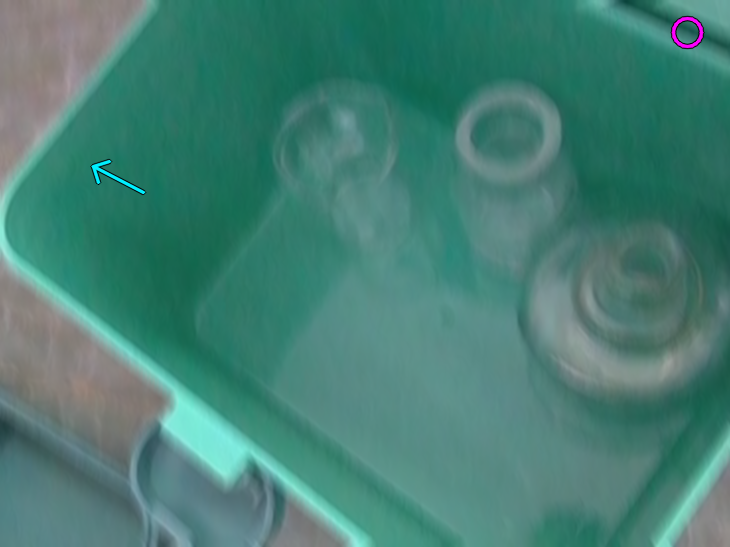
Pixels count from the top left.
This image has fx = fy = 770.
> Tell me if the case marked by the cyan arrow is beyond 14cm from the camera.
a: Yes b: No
a
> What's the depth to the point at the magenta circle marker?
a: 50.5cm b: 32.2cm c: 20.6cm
c
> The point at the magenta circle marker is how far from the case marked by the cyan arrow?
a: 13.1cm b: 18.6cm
b
